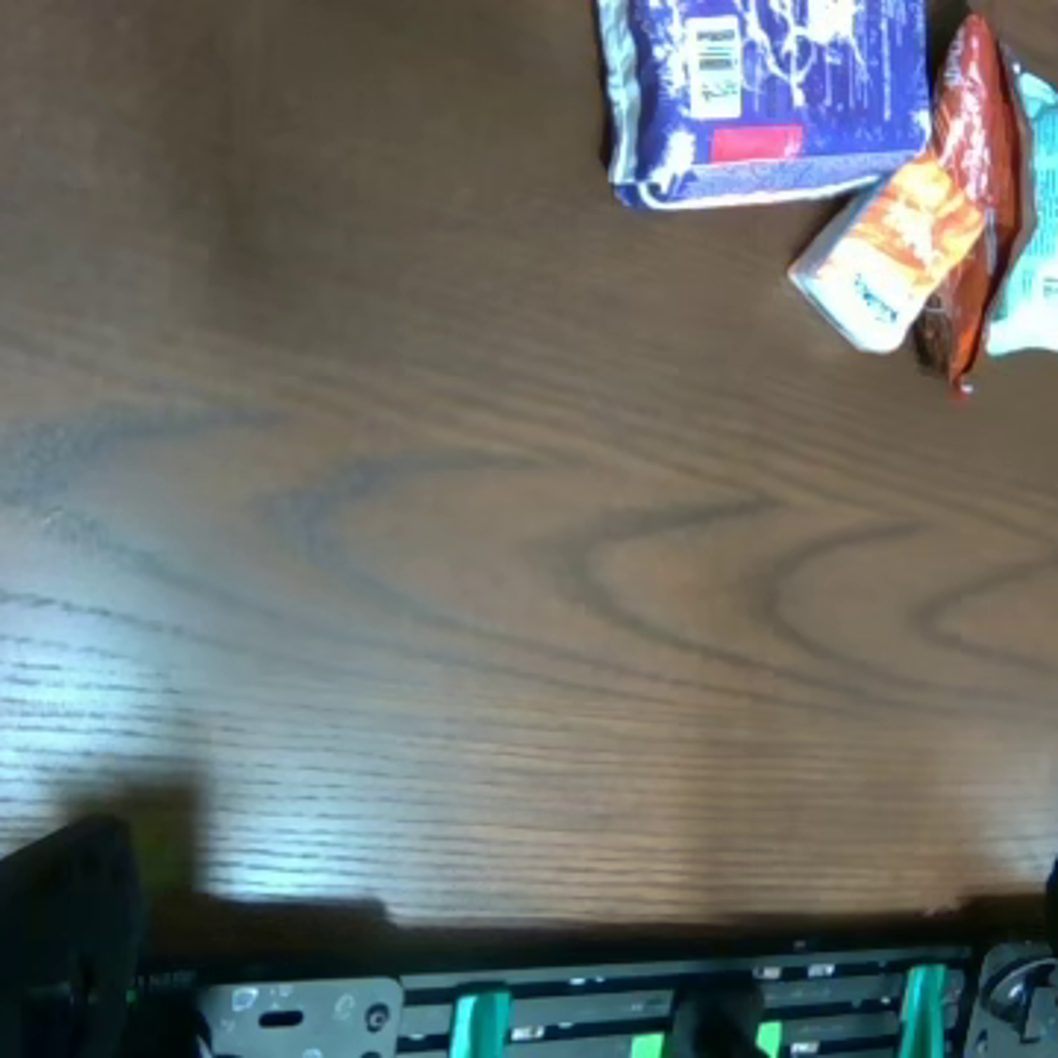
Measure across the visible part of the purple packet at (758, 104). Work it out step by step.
Physical size ≈ 12.6 cm
Endpoints: (609, 104), (930, 104)
Size in the image = 930 − 609 = 321 px
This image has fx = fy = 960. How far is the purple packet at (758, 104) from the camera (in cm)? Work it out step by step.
Depth = focal length × physical size ÷ size in the image = 960 × 12.6 ÷ 321 = 37.7 cm
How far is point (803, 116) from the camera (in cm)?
35.4
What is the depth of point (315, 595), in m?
0.36
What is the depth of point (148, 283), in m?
0.32
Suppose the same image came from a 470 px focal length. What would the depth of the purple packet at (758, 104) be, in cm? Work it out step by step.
Depth = focal length × physical size ÷ size in the image = 470 × 12.6 ÷ 321 = 18.4 cm
